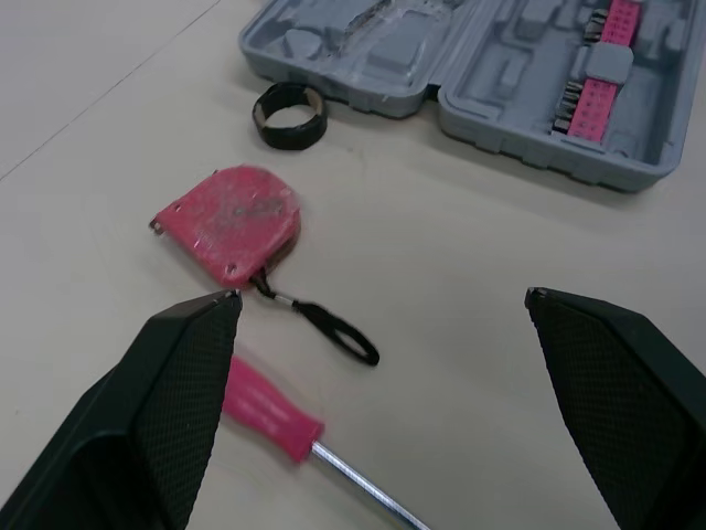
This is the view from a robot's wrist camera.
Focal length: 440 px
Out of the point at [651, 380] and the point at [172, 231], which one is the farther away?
point at [172, 231]
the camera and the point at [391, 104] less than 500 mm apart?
yes
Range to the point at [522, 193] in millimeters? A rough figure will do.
214
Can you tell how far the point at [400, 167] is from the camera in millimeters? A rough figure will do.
231
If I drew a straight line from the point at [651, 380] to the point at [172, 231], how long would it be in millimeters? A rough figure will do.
202
